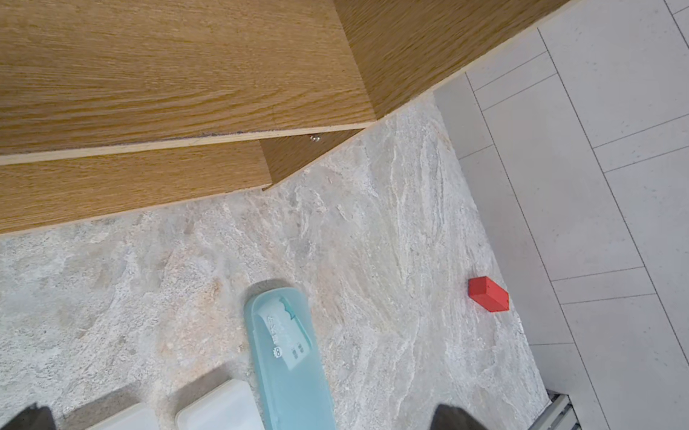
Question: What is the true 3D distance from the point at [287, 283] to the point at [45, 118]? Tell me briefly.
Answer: About 32.1 cm apart.

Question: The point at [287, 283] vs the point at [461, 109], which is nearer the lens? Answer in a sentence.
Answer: The point at [287, 283] is nearer.

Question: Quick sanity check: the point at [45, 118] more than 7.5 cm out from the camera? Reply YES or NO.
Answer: YES

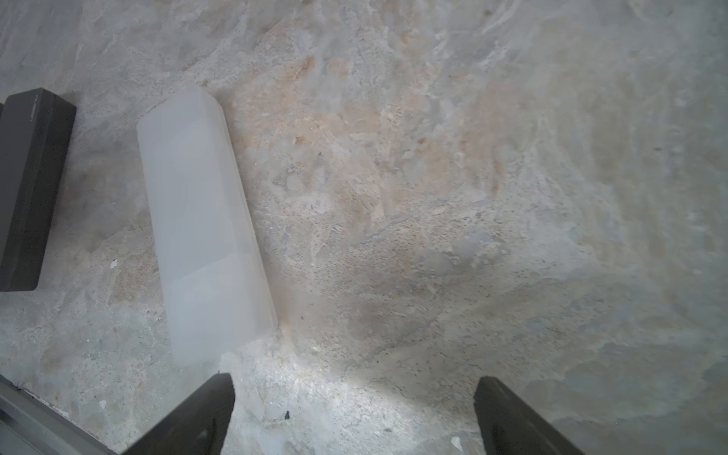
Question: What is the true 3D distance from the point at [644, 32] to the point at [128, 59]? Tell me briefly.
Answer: About 44.8 cm apart.

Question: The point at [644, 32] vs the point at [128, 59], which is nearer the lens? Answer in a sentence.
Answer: The point at [644, 32] is nearer.

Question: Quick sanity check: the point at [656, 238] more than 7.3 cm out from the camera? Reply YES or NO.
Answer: YES

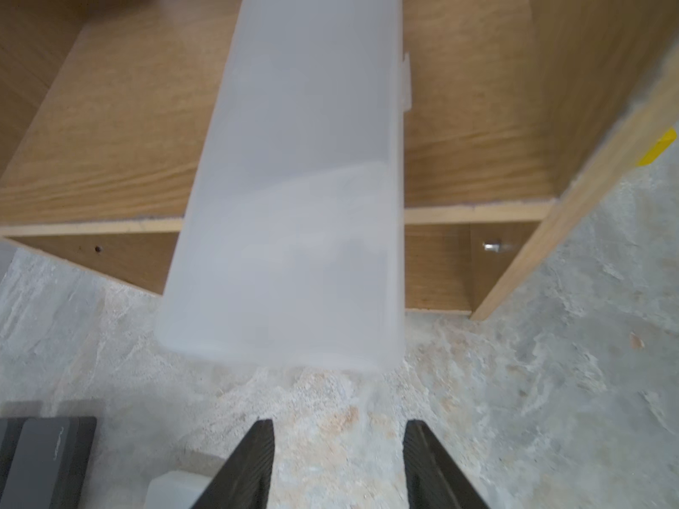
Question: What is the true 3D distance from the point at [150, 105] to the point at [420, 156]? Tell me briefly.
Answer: About 16.7 cm apart.

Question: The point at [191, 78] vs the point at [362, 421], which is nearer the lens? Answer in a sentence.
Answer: The point at [191, 78] is nearer.

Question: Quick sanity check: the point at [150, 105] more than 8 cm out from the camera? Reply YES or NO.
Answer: YES

